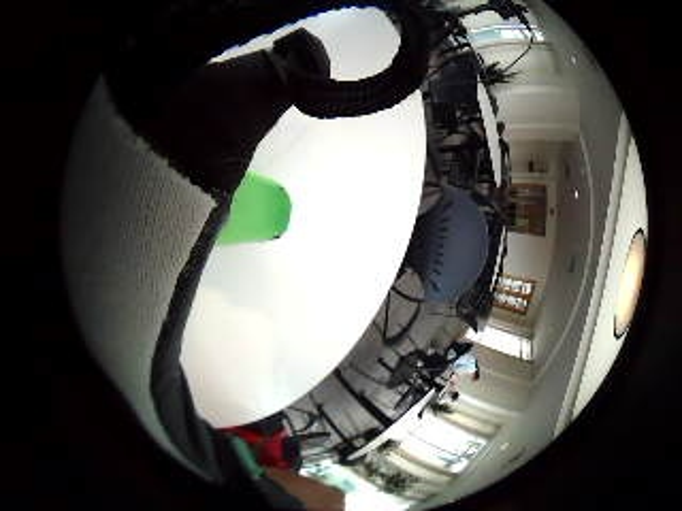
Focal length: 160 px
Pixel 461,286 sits 26 inches from the camera.
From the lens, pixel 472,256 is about 26 inches away.
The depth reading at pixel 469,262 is 26 inches.
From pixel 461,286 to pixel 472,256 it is 6 inches.
